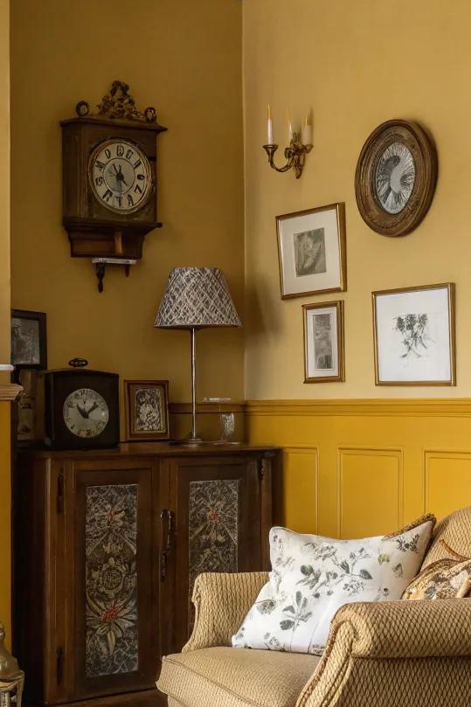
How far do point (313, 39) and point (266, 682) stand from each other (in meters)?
2.92

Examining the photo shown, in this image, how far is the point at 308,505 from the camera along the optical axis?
497 centimetres

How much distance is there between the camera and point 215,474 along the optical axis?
4.78 m

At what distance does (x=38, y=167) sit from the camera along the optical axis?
488 centimetres

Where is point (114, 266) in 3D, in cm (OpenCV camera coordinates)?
(-51, -37, 505)

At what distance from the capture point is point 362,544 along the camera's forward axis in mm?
3566

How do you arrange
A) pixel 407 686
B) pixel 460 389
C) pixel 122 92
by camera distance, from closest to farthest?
pixel 407 686 < pixel 460 389 < pixel 122 92

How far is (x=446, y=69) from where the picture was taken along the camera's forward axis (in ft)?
14.5

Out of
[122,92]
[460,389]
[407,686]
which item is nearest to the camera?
[407,686]

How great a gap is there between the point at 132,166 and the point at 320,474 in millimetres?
1517

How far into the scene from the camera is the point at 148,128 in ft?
16.7

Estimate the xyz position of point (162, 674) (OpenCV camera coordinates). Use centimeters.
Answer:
(-22, 98, 362)

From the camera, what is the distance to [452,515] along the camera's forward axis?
12.1 feet

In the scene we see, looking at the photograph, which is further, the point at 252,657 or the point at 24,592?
the point at 24,592

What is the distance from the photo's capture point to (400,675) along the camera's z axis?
305 centimetres

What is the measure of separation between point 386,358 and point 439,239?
51cm

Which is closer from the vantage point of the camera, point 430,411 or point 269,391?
point 430,411

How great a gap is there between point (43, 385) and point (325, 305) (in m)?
1.20

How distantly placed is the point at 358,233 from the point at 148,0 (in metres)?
1.41

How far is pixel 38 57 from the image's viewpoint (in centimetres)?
488

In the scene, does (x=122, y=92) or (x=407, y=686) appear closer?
(x=407, y=686)

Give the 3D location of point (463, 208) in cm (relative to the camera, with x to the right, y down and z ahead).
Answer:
(82, -52, 433)

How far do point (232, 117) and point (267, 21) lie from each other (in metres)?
0.44
